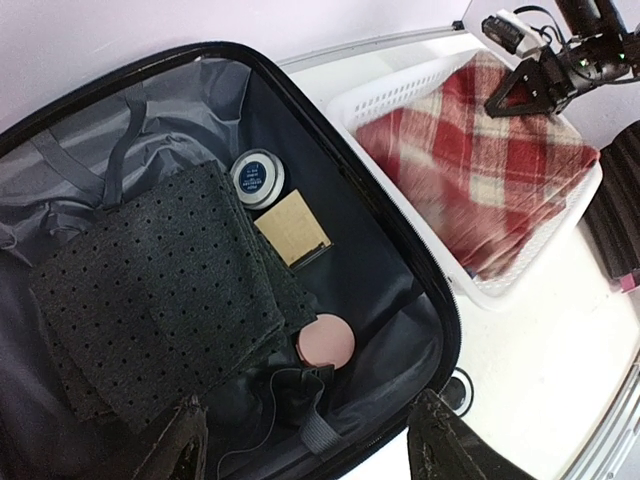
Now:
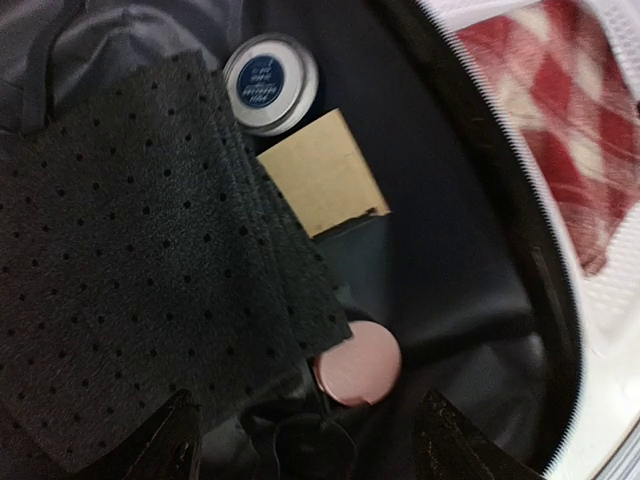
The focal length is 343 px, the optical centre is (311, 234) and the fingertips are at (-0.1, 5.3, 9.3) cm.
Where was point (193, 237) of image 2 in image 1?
[220, 262]
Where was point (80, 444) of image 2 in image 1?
[140, 397]
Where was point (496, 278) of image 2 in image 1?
[398, 273]
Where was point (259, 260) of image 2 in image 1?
[257, 268]
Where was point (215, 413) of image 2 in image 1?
[233, 360]
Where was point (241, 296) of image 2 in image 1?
[248, 289]
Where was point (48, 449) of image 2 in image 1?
[115, 403]
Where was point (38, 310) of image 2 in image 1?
[118, 311]
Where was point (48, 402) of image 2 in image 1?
[119, 368]
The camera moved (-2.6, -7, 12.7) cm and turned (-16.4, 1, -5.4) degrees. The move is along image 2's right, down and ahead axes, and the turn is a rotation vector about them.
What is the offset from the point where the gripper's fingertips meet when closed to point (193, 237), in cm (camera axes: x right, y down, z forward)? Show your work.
Match in image 1: (220, 262)
Lens distortion: small
With the camera's turn undone = (220, 262) rotated by (16.4, -1, 5.4) degrees = (214, 153)
Parallax in y = 153 − 237 = -84 px
Pixels from centre = 153 − 234 = -81 px
Depth = (focal length × move down − pixels from centre × move ahead) / parallax = (343 × (-7) − (-81) × 12.7) / (-84) = (-2401 − (-1028.7)) / (-84) = -1372.3 / (-84) = 16.3 cm
Right of the camera ≈ -5.8 cm
Down from the camera ≈ 0.1 cm
Offset = (right, down, depth) − fingertips = (-5.8, 0.1, 16.3) − (-0.1, 5.3, 9.3) = (-5.7, -5.2, 7.0) cm
Between the fingers? no
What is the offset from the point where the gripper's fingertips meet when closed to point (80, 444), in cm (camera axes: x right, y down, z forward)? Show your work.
Match in image 1: (140, 397)
Lens distortion: too large to triangulate
Depth ≈ 13.9 cm
Right of the camera ≈ -13.2 cm
Down from the camera ≈ 12.0 cm
Offset = (right, down, depth) − fingertips = (-13.2, 12.0, 13.9) − (-0.1, 5.3, 9.3) = (-13.1, 6.7, 4.6) cm
Between the fingers? no
